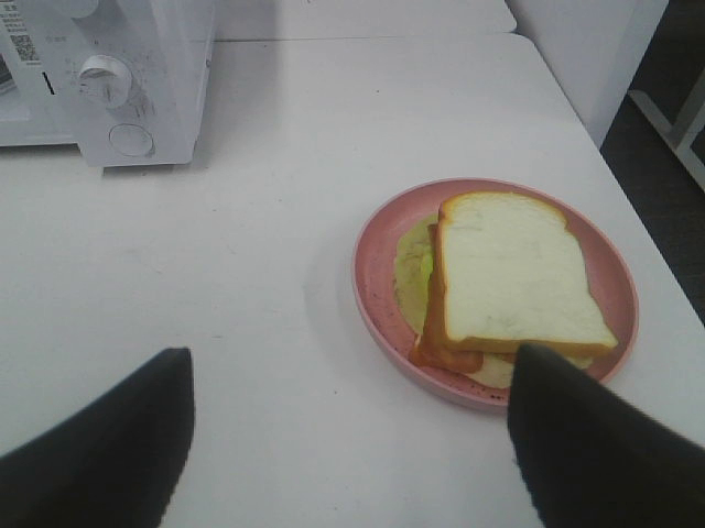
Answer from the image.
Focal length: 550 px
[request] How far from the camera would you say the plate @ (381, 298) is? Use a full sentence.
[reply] The camera is separated from the plate @ (381, 298) by 0.424 m.
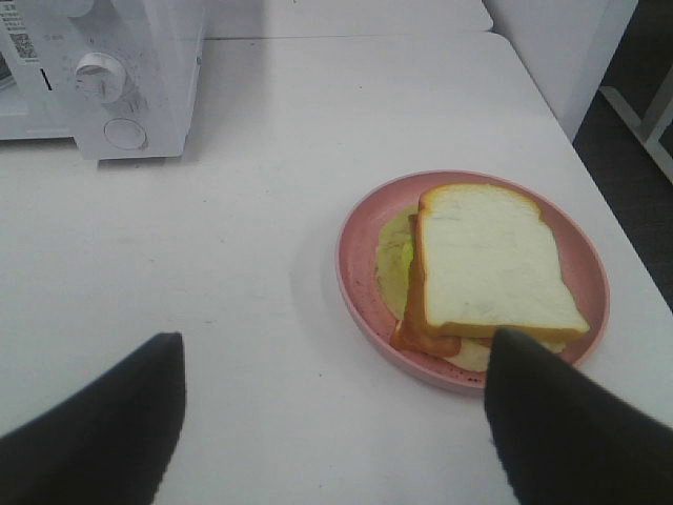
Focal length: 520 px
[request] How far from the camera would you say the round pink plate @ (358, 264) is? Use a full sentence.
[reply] The camera is separated from the round pink plate @ (358, 264) by 0.435 m.
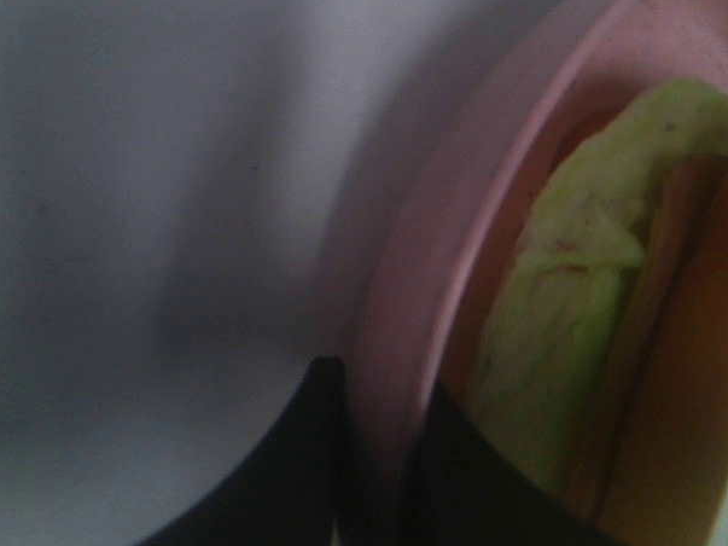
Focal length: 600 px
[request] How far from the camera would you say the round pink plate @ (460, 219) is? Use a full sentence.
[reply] The camera is separated from the round pink plate @ (460, 219) by 0.085 m.
